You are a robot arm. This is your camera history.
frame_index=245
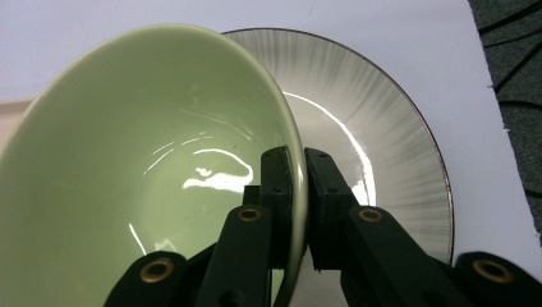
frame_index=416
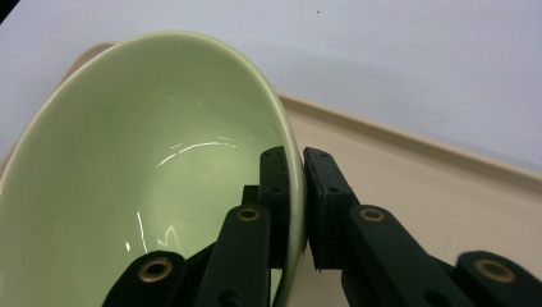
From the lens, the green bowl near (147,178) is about 0.13m away.
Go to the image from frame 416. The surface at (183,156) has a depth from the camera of 0.13m.
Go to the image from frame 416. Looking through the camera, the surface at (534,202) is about 0.12m away.
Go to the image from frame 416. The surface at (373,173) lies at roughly 0.14m from the camera.
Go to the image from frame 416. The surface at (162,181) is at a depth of 0.13m.
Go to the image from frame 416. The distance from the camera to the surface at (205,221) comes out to 0.13m.
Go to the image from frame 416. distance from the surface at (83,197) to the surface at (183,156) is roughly 0.04m
